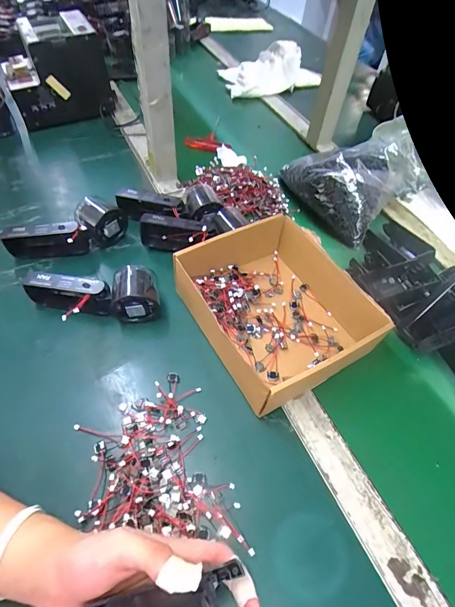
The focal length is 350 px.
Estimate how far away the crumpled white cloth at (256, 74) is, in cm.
85.1
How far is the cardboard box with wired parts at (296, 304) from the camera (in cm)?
44.3
